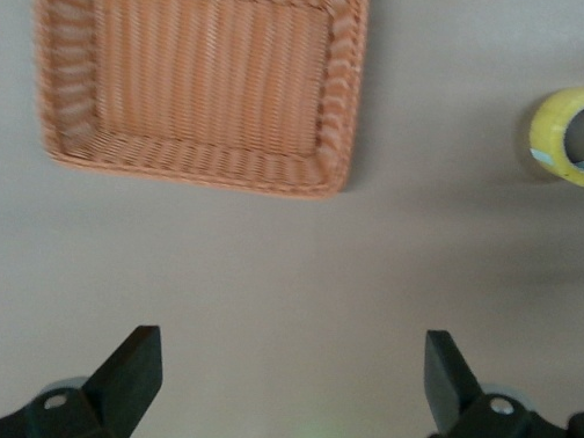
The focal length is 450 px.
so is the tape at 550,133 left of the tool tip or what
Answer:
No.
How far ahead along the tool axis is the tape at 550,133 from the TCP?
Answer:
34.3 centimetres.
